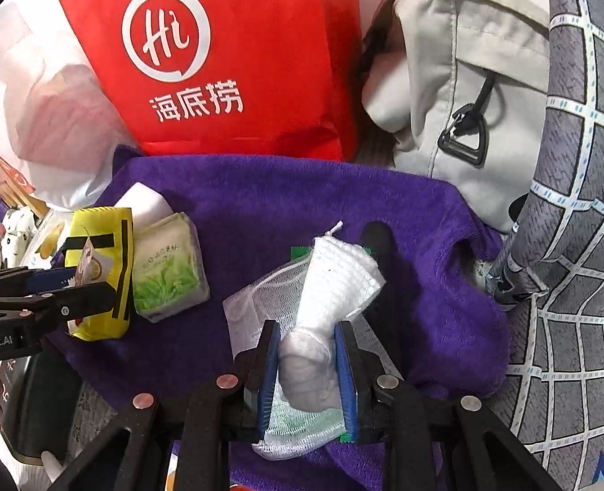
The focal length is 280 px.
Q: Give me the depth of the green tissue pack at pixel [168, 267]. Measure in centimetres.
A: 18.0 centimetres
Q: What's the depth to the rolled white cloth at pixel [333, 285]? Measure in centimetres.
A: 13.2 centimetres
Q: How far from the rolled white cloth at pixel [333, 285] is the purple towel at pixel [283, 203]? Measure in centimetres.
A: 10.4 centimetres
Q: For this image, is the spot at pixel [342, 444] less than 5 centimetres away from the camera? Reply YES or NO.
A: NO
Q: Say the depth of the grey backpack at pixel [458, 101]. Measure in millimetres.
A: 139 millimetres
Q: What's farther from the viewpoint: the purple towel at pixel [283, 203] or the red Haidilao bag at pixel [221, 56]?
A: The purple towel
